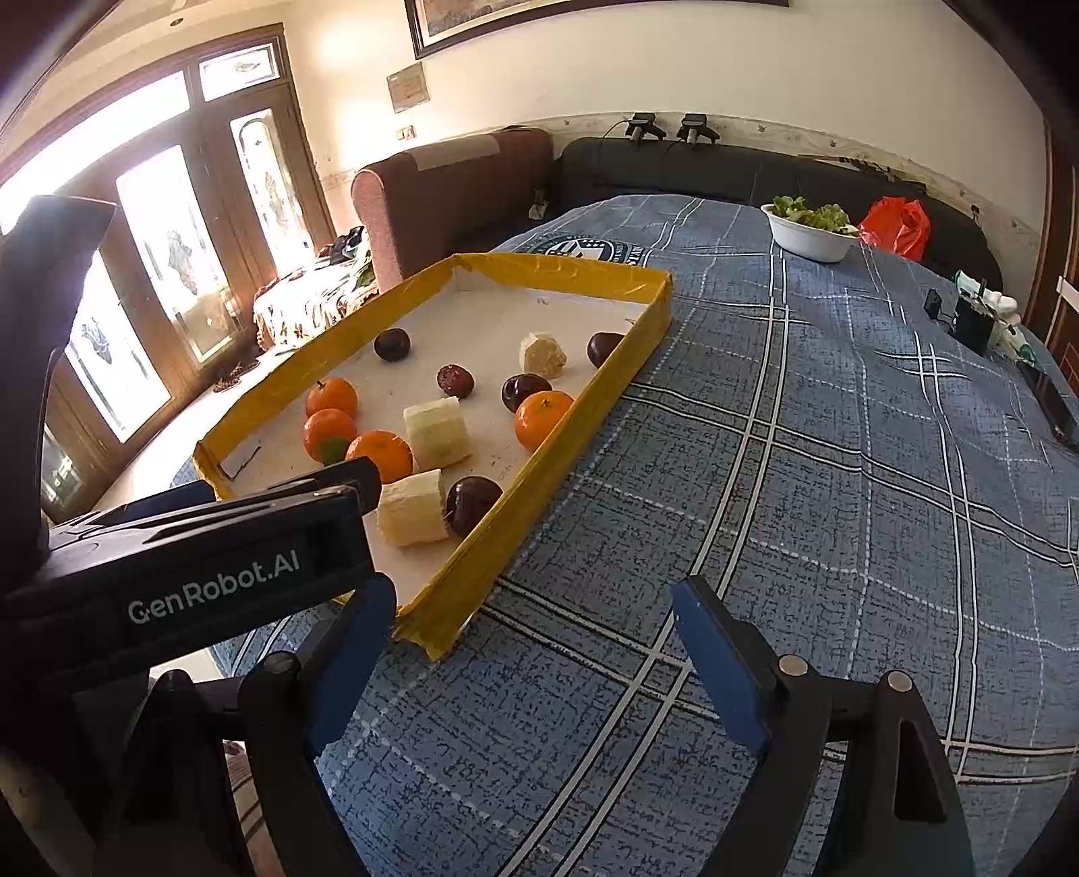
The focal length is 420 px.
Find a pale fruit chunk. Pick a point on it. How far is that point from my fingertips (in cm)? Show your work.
Where the fingertips would meet: at (537, 580), depth: about 12.9 cm
Pale fruit chunk: at (410, 513), depth: about 17.6 cm
Forward = object depth - fingertip depth = 17.6 - 12.9 = 4.7 cm
Right of the fingertips: about -5.5 cm
Down from the fingertips: about -1.6 cm
Distance = sqrt(forward^2 + right^2 + down^2) = sqrt(4.7^2 + (-5.5)^2 + (-1.6)^2) = 7.4 cm
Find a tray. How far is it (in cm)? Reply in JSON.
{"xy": [466, 312], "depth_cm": 35.9}
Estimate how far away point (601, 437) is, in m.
0.23
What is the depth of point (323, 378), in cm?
30.5
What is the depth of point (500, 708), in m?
0.13
